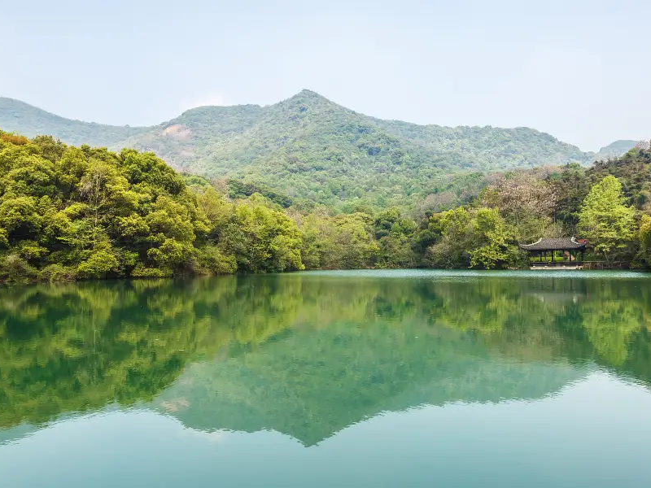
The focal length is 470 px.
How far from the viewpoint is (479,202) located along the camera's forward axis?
56966 millimetres

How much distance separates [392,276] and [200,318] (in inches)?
1064

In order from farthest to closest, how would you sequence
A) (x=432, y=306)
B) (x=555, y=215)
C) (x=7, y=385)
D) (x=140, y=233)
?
(x=555, y=215) > (x=140, y=233) > (x=432, y=306) > (x=7, y=385)

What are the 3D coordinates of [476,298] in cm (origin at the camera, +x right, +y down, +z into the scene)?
(671, 244, 2098)

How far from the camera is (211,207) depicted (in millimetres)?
45554

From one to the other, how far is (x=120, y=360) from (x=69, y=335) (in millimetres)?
3583

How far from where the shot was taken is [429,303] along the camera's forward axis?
19535 mm

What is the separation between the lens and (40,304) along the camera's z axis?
18979 mm

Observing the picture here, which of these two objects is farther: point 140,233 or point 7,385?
point 140,233

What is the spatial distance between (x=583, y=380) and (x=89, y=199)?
1330 inches

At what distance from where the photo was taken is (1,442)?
6.05 meters

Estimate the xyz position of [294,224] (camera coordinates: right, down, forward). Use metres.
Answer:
(-3.48, -2.28, 54.07)

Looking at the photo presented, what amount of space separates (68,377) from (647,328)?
47.2ft

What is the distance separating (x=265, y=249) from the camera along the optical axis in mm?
47565

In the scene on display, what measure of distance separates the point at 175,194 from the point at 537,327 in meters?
33.5

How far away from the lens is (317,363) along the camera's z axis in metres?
9.81

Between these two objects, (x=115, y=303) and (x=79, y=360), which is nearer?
(x=79, y=360)

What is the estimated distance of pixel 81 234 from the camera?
1269 inches

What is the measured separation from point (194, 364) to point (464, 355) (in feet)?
18.9

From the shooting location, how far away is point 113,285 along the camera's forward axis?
2940 centimetres

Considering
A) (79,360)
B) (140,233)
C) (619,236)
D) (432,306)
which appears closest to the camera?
(79,360)

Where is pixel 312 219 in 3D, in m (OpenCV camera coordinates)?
(-1.59, -3.13, 59.74)

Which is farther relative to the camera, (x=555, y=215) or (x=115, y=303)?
(x=555, y=215)
